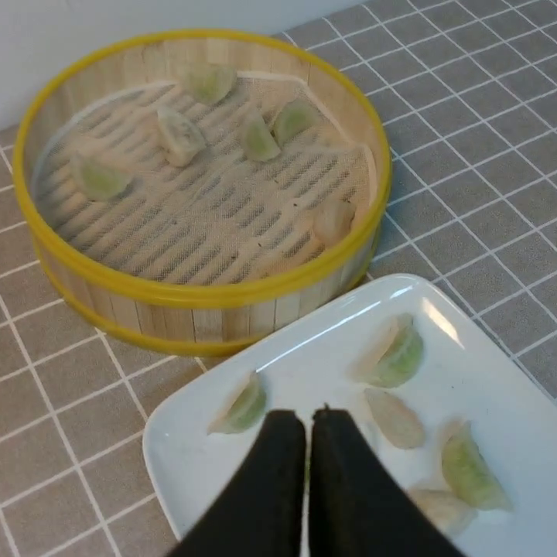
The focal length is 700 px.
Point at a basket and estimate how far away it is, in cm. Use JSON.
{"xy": [188, 304], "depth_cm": 41.6}
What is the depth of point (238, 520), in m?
0.080
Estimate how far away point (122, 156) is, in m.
0.514
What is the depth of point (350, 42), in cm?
69.8
